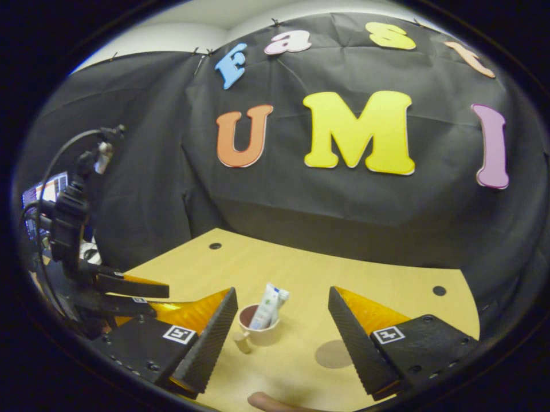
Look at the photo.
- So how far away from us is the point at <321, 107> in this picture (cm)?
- Roughly 53.7 cm.
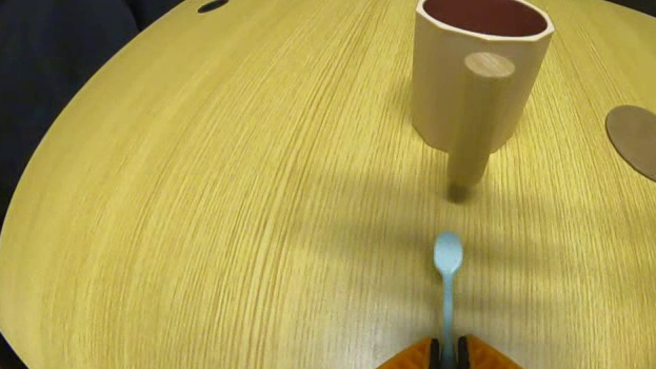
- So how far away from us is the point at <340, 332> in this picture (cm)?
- Roughly 15.1 cm.
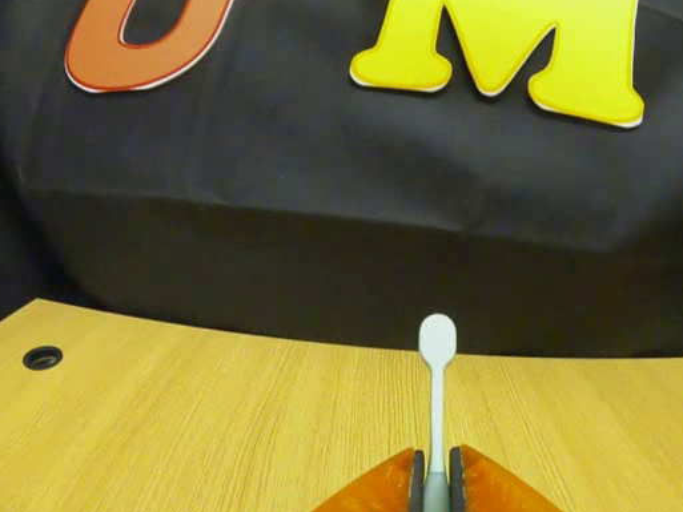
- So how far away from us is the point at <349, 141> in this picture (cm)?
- Roughly 43.4 cm.
